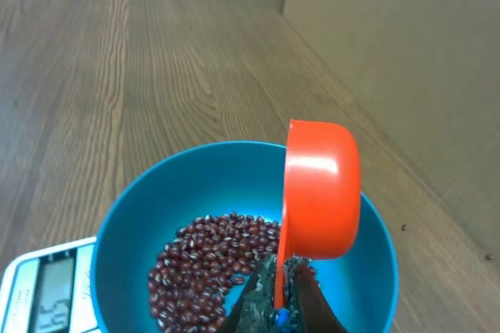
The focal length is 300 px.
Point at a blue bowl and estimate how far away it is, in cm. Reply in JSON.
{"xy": [220, 178], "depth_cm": 23.7}
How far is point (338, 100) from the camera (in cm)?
53.1
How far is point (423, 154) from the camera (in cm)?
41.3
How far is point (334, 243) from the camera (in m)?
0.11
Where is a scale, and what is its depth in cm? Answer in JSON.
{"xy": [43, 299], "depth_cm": 20.2}
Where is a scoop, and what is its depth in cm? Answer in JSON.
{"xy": [321, 177], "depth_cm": 11.0}
